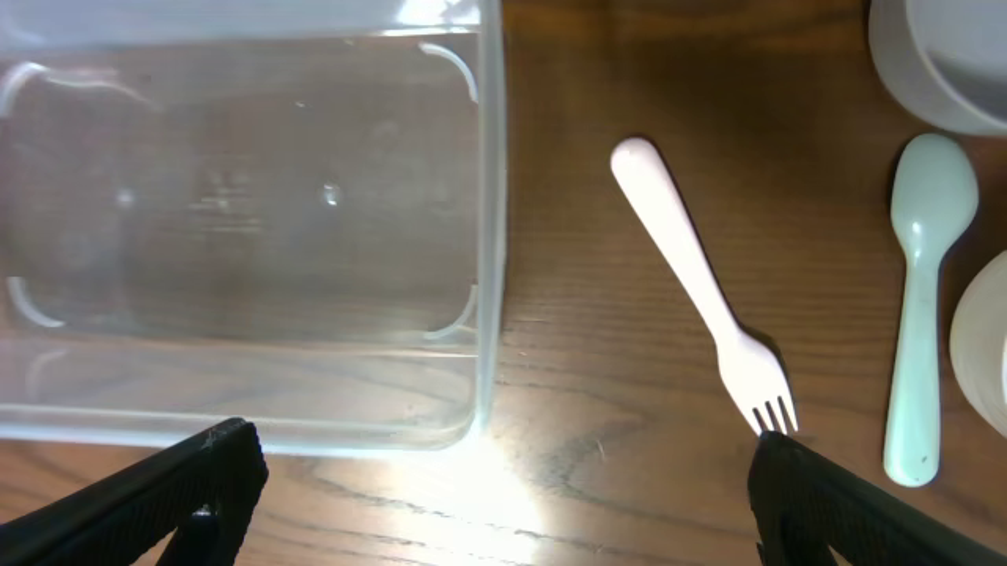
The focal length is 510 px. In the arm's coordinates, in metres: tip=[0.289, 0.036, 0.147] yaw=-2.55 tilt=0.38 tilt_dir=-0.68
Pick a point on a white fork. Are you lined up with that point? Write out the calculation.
White fork: pixel (752, 378)
Going straight down, the gripper lands at: (538, 328)
Gap right in the image ≈ 0.100 m
Gap up in the image ≈ -0.019 m
Image right, in the arm's axes = (cos(yaw), sin(yaw)) = (cos(-2.55), sin(-2.55)) = (-0.830, -0.558)
Image up, in the arm's axes = (-sin(yaw), cos(yaw)) = (0.558, -0.830)
Move = gap right × image right + gap up × image up = 0.100 × (-0.830, -0.558) + (-0.019) × (0.558, -0.830) = (-0.094, -0.040) m
Target = tip + move = (0.289, 0.036) + (-0.094, -0.040) = (0.195, -0.004) m
Length of the move = √((-0.094)² + (-0.040)²) = 0.102 m
Lined up (within 0.02 m)? 0.102 ≥ 0.02, so no
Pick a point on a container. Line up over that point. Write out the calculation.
Container: pixel (254, 140)
Going straight down, the gripper lands at: (538, 328)
Gap right in the image ≈ -0.149 m
Gap up in the image ≈ 0.095 m
Image right, in the arm's axes = (cos(yaw), sin(yaw)) = (cos(-2.55), sin(-2.55)) = (-0.830, -0.558)
Image up, in the arm's axes = (-sin(yaw), cos(yaw)) = (0.558, -0.830)
Move = gap right × image right + gap up × image up = -0.149 × (-0.830, -0.558) + 0.095 × (0.558, -0.830) = (0.177, 0.004) m
Target = tip + move = (0.289, 0.036) + (0.177, 0.004) = (0.466, 0.040) m
Length of the move = √(0.177² + 0.004²) = 0.177 m
Lined up before the move (within 0.02 m)? 0.177 ≥ 0.02, so no
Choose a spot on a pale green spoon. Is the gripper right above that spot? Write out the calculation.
Pale green spoon: pixel (935, 197)
Going straight down, the gripper lands at: (538, 328)
Gap right in the image ≈ 0.171 m
Gap up in the image ≈ 0.064 m
Image right, in the arm's axes = (cos(yaw), sin(yaw)) = (cos(-2.55), sin(-2.55)) = (-0.830, -0.558)
Image up, in the arm's axes = (-sin(yaw), cos(yaw)) = (0.558, -0.830)
Move = gap right × image right + gap up × image up = 0.171 × (-0.830, -0.558) + 0.064 × (0.558, -0.830) = (-0.106, -0.149) m
Target = tip + move = (0.289, 0.036) + (-0.106, -0.149) = (0.183, -0.113) m
Length of the move = √((-0.106)² + (-0.149)²) = 0.183 m
Lined up (within 0.02 m)? 0.183 ≥ 0.02, so no
